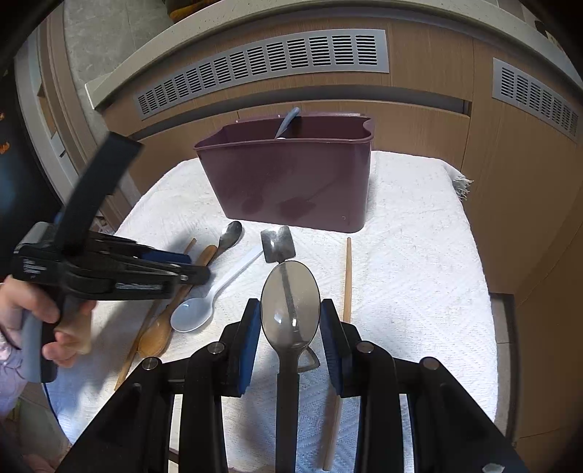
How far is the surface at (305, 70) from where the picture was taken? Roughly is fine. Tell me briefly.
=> Roughly 11 in.
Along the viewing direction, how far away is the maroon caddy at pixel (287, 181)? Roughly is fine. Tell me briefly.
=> Approximately 8 in.
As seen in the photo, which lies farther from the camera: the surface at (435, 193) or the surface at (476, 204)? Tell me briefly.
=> Looks like the surface at (476, 204).
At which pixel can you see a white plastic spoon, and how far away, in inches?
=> (192, 314), 7 in
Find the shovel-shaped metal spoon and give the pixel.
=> (278, 243)
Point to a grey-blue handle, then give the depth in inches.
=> (287, 121), 9 in
